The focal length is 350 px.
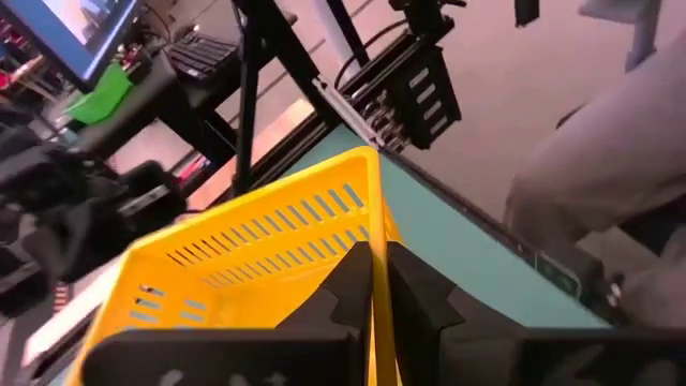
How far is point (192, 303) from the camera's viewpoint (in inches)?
7.87

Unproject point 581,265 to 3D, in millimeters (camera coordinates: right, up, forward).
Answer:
(211, -62, 309)

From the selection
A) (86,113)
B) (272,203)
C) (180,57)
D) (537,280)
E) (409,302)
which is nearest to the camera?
(409,302)

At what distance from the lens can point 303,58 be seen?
0.525 metres

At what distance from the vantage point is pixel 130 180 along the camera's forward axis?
0.335m

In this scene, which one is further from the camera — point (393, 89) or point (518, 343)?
point (393, 89)

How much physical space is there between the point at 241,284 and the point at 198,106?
77.7cm

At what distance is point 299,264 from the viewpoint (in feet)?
0.616

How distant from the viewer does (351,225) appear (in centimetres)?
16.6

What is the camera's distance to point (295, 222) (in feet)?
0.555

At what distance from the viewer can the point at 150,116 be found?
82.1cm

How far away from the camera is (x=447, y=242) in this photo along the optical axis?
40.3cm

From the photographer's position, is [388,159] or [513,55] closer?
[388,159]

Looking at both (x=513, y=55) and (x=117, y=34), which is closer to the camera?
(x=117, y=34)

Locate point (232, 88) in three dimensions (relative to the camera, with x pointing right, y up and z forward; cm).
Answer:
(-28.4, 26.9, 86.3)

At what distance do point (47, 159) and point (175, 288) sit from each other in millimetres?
216

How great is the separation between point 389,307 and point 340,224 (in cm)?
8.0

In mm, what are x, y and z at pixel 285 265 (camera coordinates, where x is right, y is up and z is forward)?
(-33, -38, 189)

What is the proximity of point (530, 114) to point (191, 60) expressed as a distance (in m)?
1.258

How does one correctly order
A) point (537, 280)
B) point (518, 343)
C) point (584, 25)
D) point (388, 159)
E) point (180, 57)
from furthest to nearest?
point (584, 25)
point (180, 57)
point (388, 159)
point (537, 280)
point (518, 343)

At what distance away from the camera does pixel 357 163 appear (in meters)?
0.144

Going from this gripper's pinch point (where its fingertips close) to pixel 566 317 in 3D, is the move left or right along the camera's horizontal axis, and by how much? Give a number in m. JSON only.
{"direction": "right", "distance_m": 0.189}

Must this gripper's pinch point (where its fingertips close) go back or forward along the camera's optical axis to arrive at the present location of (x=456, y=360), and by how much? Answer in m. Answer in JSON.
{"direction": "back", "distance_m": 0.059}

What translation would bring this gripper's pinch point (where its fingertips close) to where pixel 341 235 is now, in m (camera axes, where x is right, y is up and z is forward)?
(-0.012, 0.000, 0.061)

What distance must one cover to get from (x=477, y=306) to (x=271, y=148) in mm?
624

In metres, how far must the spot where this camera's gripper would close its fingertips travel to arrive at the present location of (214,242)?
0.110
